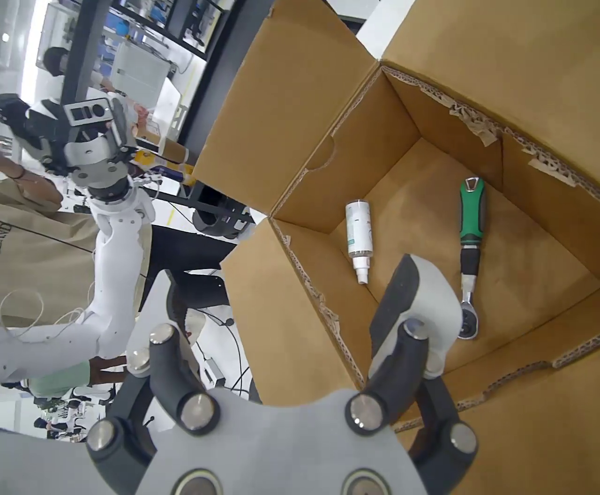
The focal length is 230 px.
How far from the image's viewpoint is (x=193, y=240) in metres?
0.896

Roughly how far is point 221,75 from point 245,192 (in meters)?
0.586

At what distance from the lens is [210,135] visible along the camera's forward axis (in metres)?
0.289

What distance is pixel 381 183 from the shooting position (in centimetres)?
38.4

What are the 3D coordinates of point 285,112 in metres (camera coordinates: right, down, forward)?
(-0.007, -0.174, 0.285)

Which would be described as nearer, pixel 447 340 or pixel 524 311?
pixel 447 340

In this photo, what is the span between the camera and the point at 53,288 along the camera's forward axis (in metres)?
0.546

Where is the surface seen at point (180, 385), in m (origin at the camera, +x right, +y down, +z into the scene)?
(-0.032, 0.039, 0.065)

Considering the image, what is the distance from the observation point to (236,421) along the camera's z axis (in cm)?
5.7

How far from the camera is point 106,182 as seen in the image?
334 millimetres

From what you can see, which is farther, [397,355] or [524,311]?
[524,311]

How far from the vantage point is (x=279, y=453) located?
0.052 meters

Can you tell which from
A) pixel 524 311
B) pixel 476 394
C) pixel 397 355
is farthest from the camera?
pixel 524 311

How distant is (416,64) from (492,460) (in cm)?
33.2

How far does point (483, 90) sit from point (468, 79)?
0.017m

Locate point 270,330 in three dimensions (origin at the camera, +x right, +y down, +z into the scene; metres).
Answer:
(-0.027, 0.109, 0.300)

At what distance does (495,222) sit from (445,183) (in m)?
0.083

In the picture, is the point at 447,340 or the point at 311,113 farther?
the point at 311,113

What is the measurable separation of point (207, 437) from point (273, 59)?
1.064 ft

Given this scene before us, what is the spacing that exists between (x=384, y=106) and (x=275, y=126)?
5.73 inches

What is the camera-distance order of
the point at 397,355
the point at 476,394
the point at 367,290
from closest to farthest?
the point at 397,355, the point at 476,394, the point at 367,290

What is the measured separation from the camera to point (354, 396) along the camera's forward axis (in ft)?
0.199

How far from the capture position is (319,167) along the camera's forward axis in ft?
1.118
